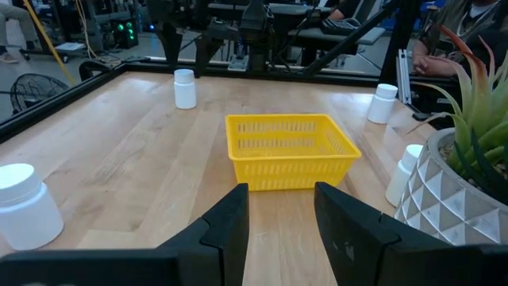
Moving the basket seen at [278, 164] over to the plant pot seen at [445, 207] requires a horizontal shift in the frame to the right.
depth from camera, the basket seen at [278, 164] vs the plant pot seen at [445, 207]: farther
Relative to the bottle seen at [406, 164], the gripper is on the left.
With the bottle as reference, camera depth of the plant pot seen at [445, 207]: closer.
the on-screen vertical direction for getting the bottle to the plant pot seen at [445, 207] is down
